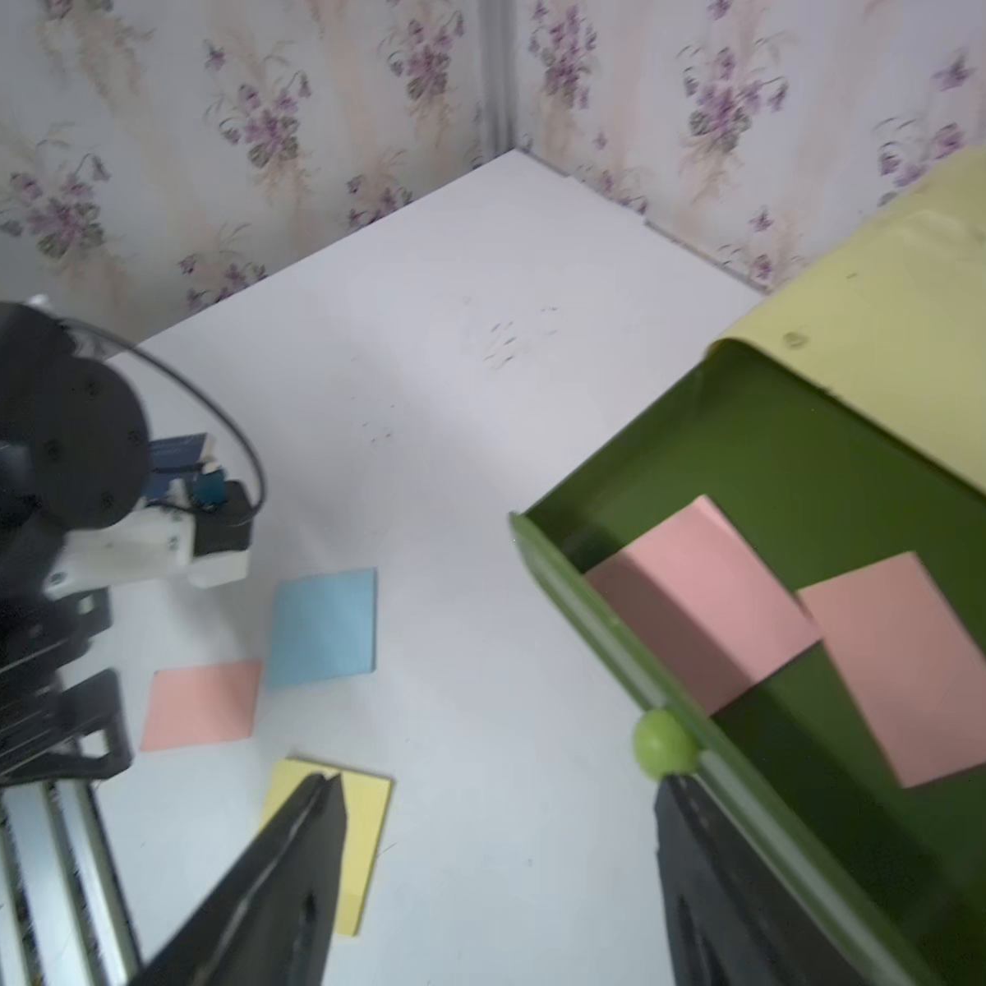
If this photo were flipped vertically, which side of the light blue sticky note at x=320, y=645 would the pink sticky note at x=939, y=710 appear on, left or right?
right
To keep a tool well away from the pink sticky note at x=939, y=710, on which side of the light blue sticky note at x=320, y=645 should it wait, right or left in the image?
left
